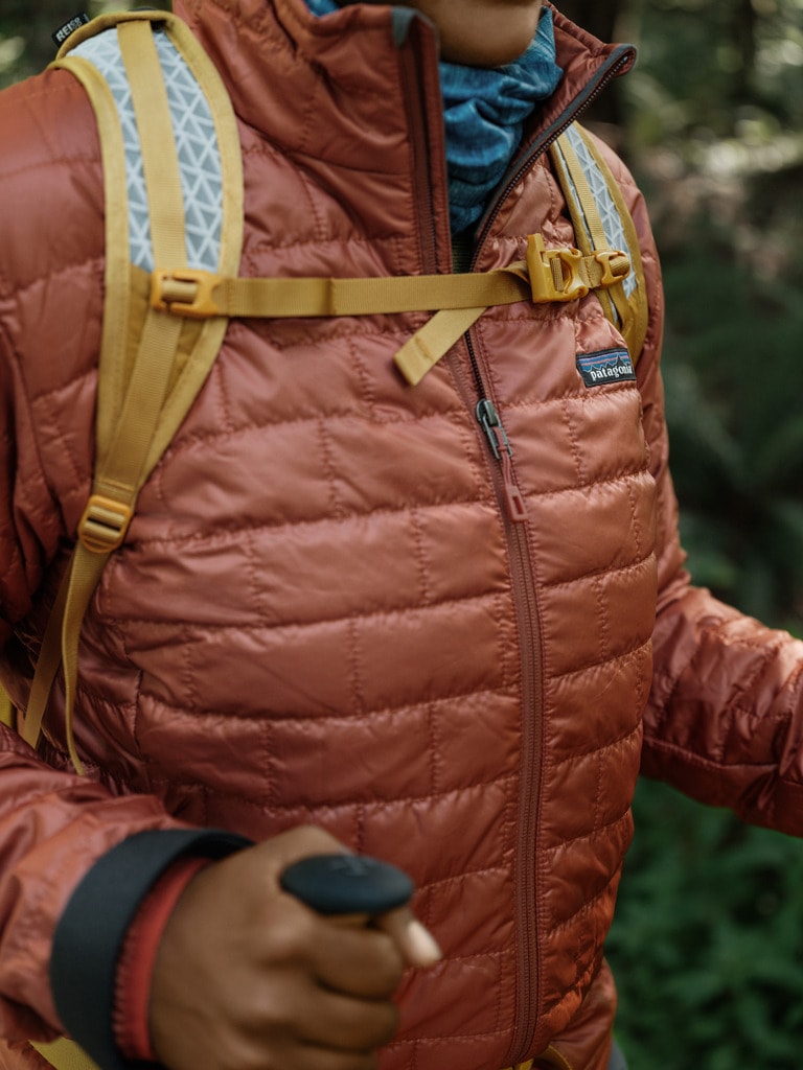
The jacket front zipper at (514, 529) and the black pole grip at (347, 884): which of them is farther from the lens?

The jacket front zipper is further away.

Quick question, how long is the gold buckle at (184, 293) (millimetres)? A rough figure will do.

I make the gold buckle at (184, 293) about 35 millimeters.

